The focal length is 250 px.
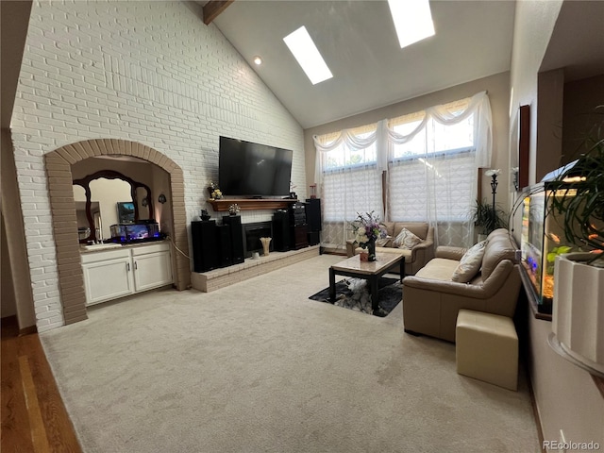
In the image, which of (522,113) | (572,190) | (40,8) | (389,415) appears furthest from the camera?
(40,8)

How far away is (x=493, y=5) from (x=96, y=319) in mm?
6496

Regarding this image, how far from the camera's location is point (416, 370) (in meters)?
1.92

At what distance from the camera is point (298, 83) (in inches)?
208

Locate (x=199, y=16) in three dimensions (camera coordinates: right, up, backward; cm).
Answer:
(-178, 364, -437)

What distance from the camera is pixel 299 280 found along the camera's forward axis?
4.22m

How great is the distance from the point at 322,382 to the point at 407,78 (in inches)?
198

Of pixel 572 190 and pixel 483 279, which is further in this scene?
pixel 483 279

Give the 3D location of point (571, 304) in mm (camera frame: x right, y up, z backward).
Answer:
(692, -200, -646)

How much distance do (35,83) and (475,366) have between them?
4.99m

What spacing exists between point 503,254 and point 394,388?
52.6 inches

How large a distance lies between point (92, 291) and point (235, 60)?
4.62 metres

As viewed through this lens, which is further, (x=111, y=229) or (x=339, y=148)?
(x=339, y=148)

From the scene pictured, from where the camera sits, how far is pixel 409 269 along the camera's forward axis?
4168 mm

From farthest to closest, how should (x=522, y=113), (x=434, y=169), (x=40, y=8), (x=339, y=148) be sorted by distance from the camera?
(x=339, y=148), (x=434, y=169), (x=40, y=8), (x=522, y=113)

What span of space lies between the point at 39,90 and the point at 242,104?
295cm

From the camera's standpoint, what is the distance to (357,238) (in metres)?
3.45

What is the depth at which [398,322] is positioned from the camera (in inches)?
105

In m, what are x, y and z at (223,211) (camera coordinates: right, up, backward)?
(-1.47, 0.27, -4.68)

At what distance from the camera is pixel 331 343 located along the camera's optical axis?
7.64 ft

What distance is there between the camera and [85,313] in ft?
10.1

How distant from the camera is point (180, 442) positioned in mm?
1423

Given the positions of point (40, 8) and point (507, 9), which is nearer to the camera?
point (40, 8)
